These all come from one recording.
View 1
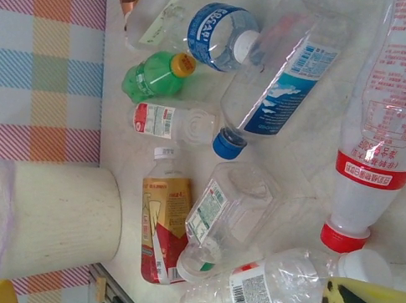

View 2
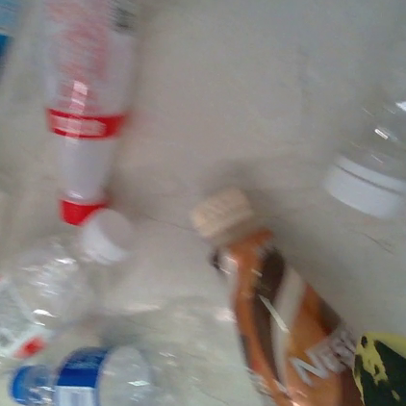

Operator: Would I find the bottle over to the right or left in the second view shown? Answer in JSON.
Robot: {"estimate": "left"}
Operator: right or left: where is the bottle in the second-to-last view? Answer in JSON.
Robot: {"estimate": "right"}
